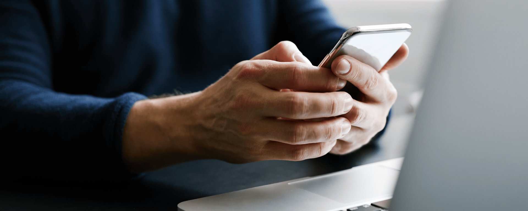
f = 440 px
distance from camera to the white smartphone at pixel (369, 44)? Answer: 36.7 centimetres
